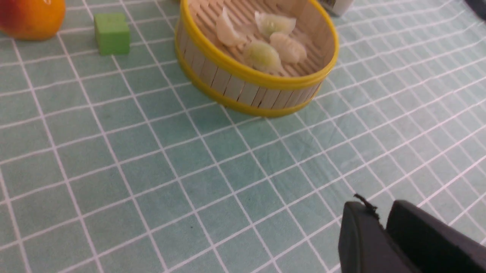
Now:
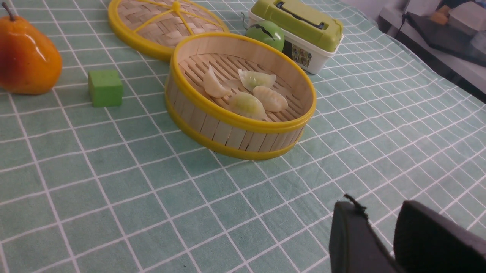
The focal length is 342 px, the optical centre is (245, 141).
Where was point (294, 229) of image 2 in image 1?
[303, 192]
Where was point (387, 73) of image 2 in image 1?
[421, 15]
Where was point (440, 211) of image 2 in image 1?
[456, 177]
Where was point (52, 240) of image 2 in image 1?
[62, 199]
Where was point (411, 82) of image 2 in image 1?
[446, 27]
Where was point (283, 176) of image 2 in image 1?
[296, 135]
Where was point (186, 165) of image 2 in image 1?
[196, 122]
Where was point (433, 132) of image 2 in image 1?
[462, 86]
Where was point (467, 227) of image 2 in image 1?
[483, 193]
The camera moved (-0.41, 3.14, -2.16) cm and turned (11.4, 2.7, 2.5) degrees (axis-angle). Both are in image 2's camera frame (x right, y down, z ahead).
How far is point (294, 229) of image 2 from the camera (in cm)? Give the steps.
Match in image 1: (303, 192)
Lens distortion: small
Without the rotation = (303, 192) rotated by (-11.4, -2.7, -2.5) degrees = (293, 262)
Shift in y = 262 - 229 = 33 px
Pixels from centre = 262 - 141 = 121 px
Depth = (focal length × move down - pixels from centre × move ahead) / shift = (342 × 3.14 - 121 × (-2.16)) / 33 = (1073.88 - (-261.36)) / 33 = 1335.24 / 33 = 40.5 cm
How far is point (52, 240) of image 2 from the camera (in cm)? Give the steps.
Match in image 1: (62, 199)
Lens distortion: small
Without the rotation = (62, 199) rotated by (-11.4, -2.7, -2.5) degrees = (33, 284)
Shift in y = 284 - 240 = 44 px
Pixels from centre = 284 - 141 = 143 px
Depth = (focal length × move down - pixels from centre × move ahead) / shift = (342 × 3.14 - 143 × (-2.16)) / 44 = (1073.88 - (-308.88)) / 44 = 1382.76 / 44 = 31.4 cm
